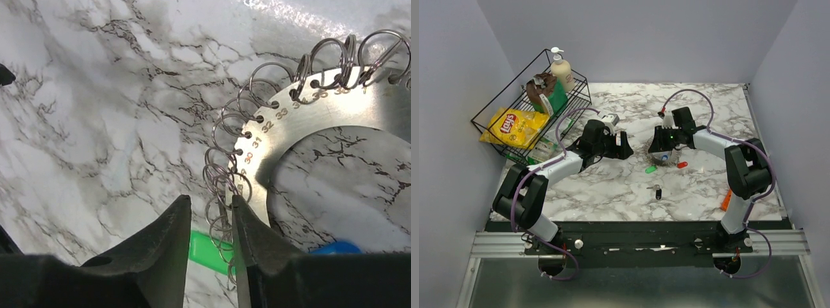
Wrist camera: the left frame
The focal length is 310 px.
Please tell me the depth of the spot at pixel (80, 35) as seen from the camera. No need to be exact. roughly 25 cm
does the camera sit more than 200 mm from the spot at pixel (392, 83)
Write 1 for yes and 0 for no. 0
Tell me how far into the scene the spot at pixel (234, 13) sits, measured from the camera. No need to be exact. roughly 17 cm
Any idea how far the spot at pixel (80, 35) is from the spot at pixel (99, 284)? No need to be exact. roughly 25 cm
